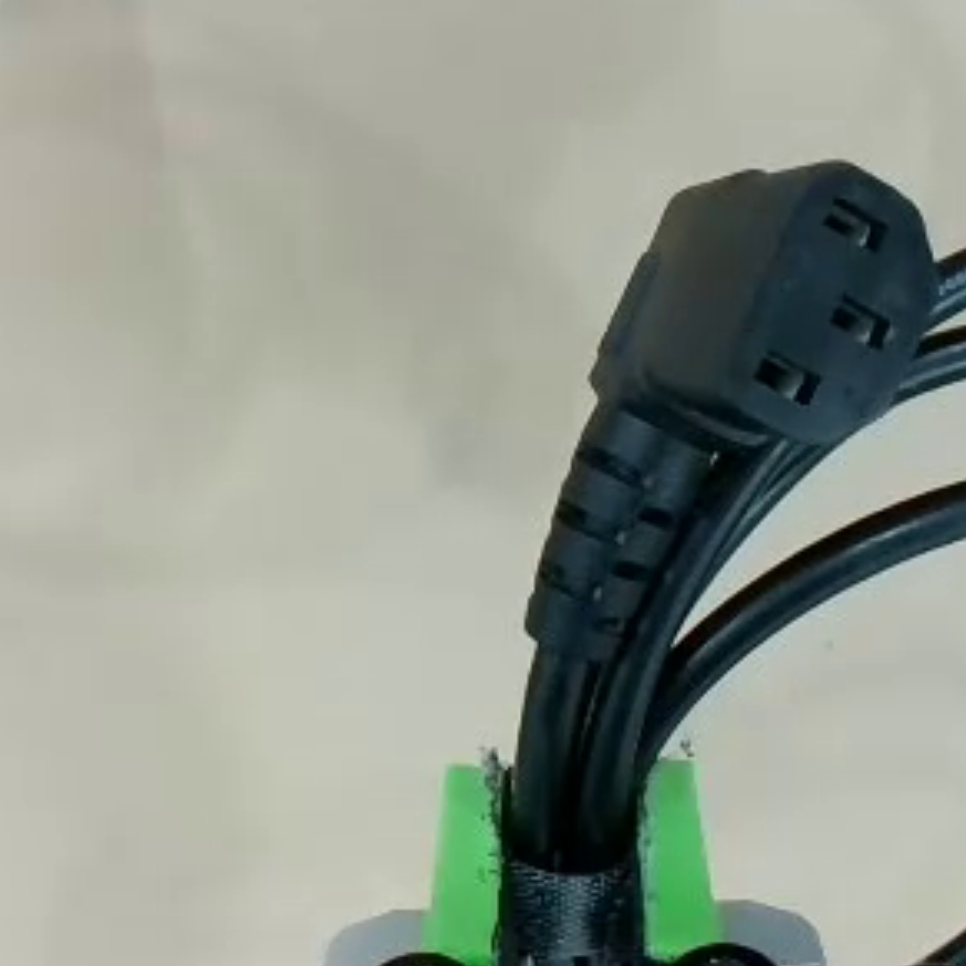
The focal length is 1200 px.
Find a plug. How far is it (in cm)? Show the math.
Position in the image: (775, 300)
Edges: (716, 451), (832, 165)
Span in the image = sqrt((832 - 716)^2 + (451 - 165)^2) = 309 px
Physical span ≈ 3.2 cm
Depth = focal length * physical span / span in the image = 1200 * 3.2 / 309 = 12.4 cm
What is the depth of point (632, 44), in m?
0.297
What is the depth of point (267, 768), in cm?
34.0
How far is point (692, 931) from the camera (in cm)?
11.3
